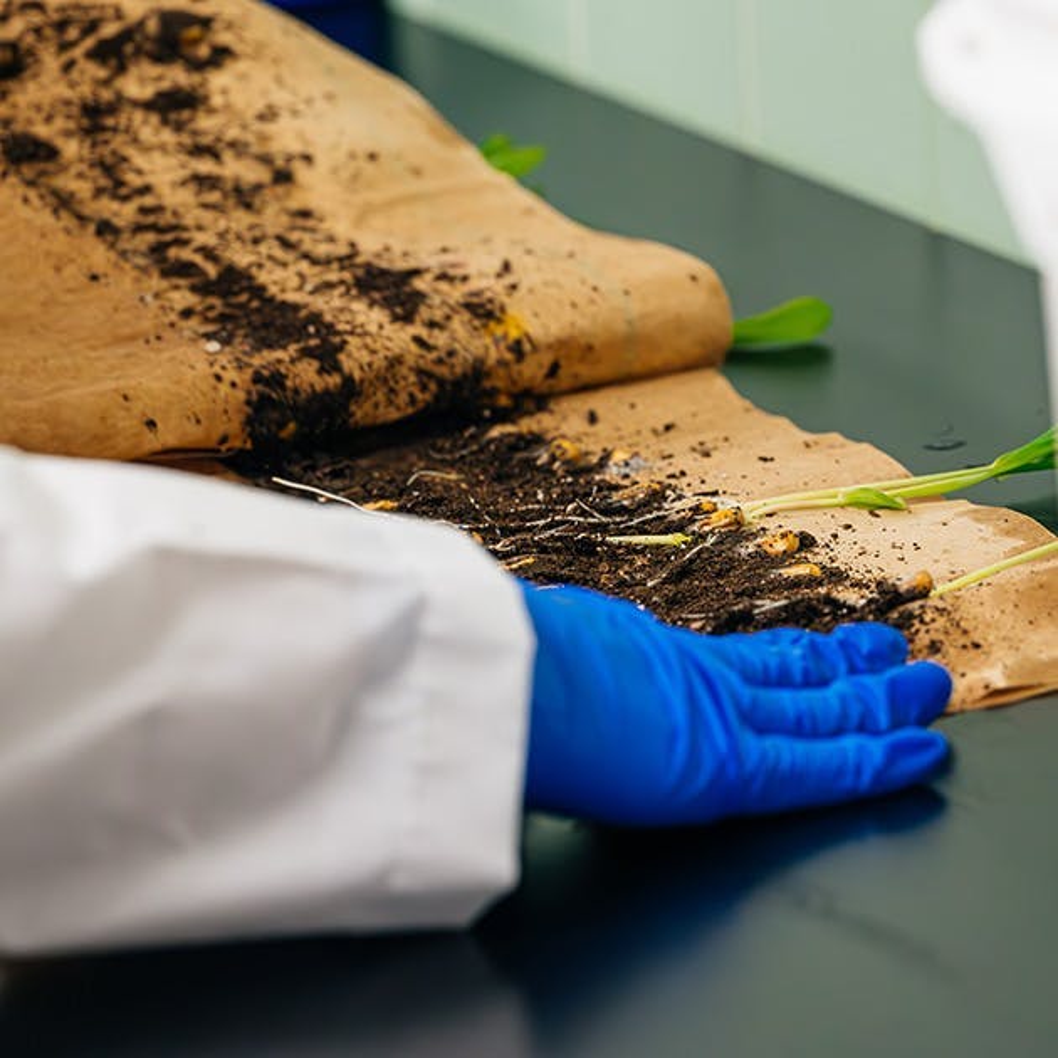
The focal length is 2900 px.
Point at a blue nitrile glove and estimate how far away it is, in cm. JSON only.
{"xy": [717, 716], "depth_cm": 102.3}
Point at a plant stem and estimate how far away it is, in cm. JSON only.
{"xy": [652, 539], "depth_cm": 123.4}
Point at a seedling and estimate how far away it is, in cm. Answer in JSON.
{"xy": [783, 324], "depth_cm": 150.2}
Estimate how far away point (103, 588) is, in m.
0.905
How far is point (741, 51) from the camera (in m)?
1.836
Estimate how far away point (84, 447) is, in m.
1.340
